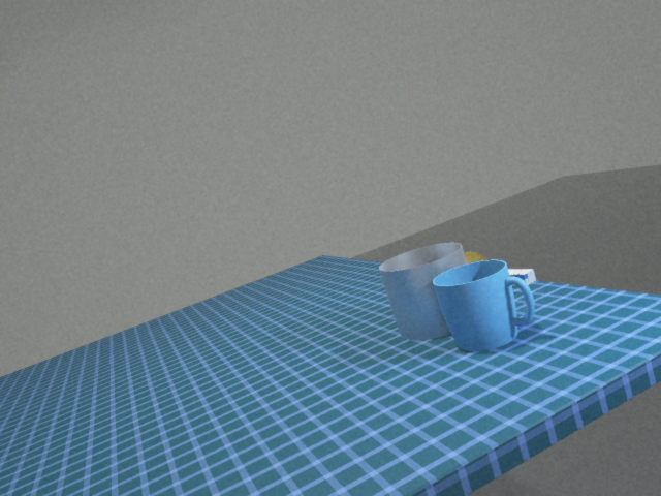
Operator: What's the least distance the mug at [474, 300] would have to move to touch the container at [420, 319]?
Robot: 0.012 meters
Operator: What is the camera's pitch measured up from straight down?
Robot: 82 deg
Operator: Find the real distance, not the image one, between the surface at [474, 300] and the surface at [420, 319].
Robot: 0.128 meters
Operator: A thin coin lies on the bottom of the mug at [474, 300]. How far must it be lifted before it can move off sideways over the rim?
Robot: 0.089 meters
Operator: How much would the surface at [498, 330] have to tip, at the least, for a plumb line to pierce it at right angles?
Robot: 81 deg
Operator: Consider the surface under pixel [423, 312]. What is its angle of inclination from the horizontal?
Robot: 89 deg
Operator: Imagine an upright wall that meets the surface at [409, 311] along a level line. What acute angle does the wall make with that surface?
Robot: 1 deg
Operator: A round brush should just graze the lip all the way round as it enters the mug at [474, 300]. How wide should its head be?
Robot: 0.091 meters
